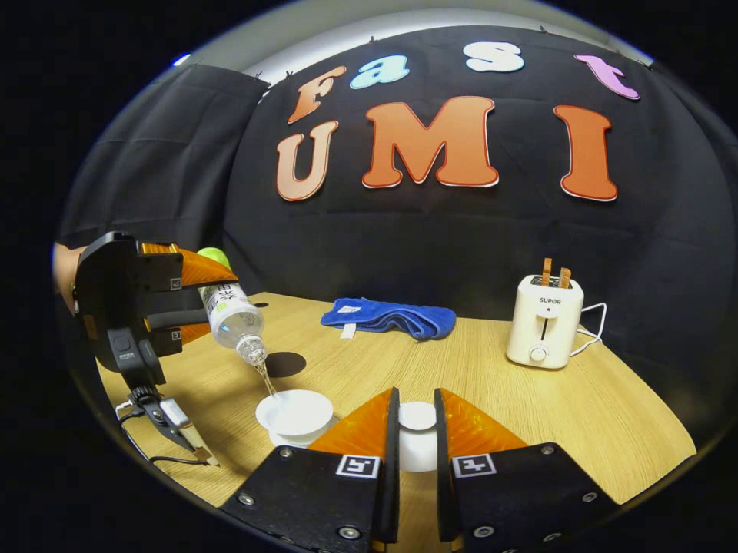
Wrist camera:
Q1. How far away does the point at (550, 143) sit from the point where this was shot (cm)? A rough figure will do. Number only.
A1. 36

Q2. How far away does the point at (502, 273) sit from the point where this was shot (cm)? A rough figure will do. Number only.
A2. 52

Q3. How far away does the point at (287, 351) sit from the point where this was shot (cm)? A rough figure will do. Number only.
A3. 47

